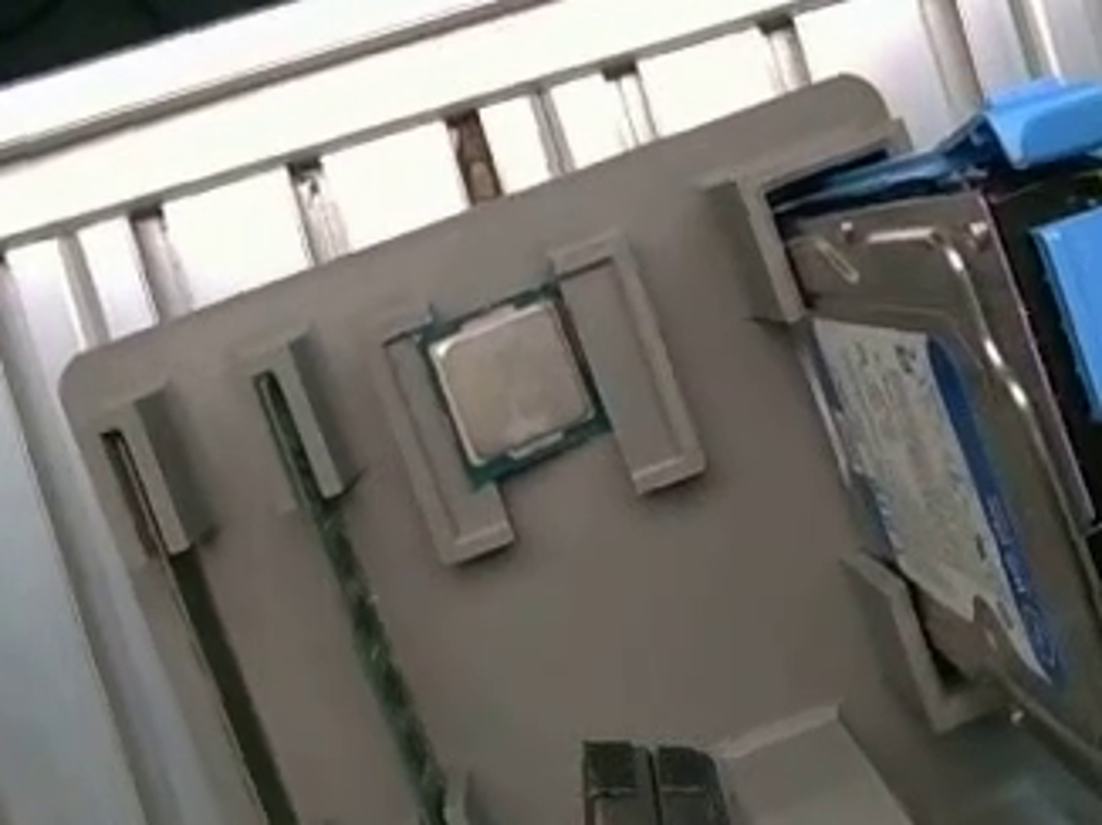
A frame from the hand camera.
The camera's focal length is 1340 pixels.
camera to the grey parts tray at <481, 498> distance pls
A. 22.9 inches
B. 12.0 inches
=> B. 12.0 inches
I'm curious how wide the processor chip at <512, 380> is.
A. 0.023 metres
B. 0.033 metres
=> B. 0.033 metres
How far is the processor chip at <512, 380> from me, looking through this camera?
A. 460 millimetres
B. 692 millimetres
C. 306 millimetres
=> C. 306 millimetres
